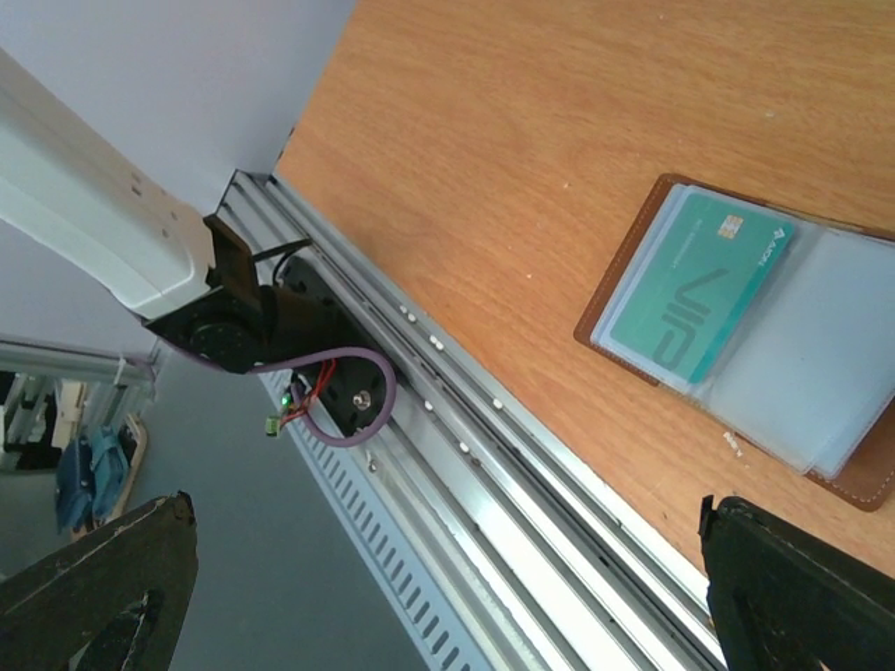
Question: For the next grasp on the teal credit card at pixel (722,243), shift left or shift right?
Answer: right

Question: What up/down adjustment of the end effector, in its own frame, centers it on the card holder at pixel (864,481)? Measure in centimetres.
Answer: down: 7.5 centimetres

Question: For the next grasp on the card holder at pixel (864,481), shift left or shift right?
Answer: right

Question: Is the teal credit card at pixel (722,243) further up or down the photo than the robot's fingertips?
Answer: up

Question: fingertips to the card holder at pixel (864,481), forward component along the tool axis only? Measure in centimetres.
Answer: approximately 9.8 centimetres

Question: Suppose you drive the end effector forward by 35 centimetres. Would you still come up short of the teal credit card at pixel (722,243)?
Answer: no

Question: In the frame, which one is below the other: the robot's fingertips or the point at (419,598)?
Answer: the point at (419,598)

